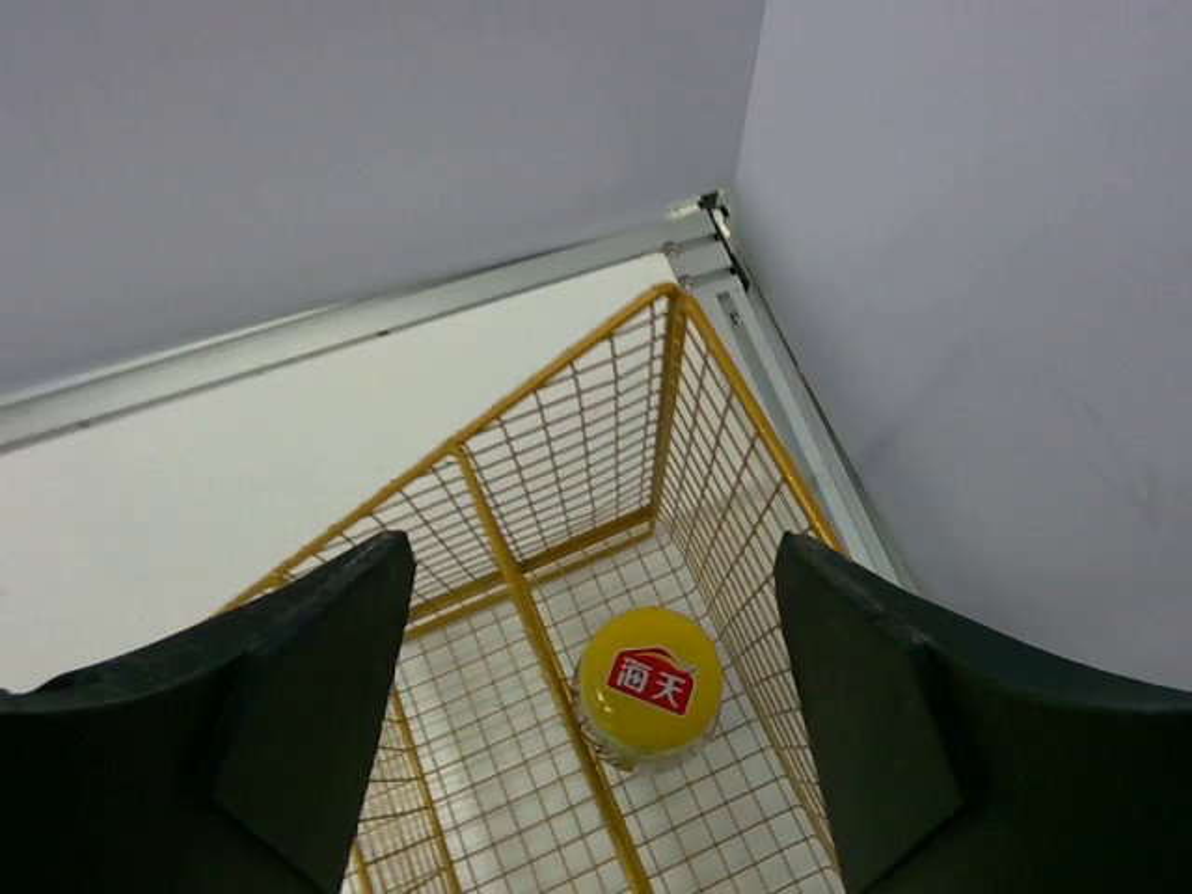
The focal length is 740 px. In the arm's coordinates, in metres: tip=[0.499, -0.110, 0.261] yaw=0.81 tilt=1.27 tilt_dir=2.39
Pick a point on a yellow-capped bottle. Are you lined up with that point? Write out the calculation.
Yellow-capped bottle: at (647, 684)
Going straight down, the gripper lands at: (615, 682)
Offset right in the picture ≈ 0.011 m
Offset up in the picture ≈ -0.024 m
Picture right, in the arm's axes = (cos(yaw), sin(yaw)) = (cos(0.81), sin(0.81)) = (0.689, 0.724)
Picture up, in the arm's axes = (-sin(yaw), cos(yaw)) = (-0.724, 0.689)
Move = offset right × picture right + offset up × picture up = 0.011 × (0.689, 0.724) + (-0.024) × (-0.724, 0.689) = (0.025, -0.009) m
Target = tip + move = (0.499, -0.110) + (0.025, -0.009) = (0.524, -0.119) m
Distance to move = √(0.025² + (-0.009)²) = 0.027 m
Lined up (within 0.02 m)? 0.027 ≥ 0.02, so no
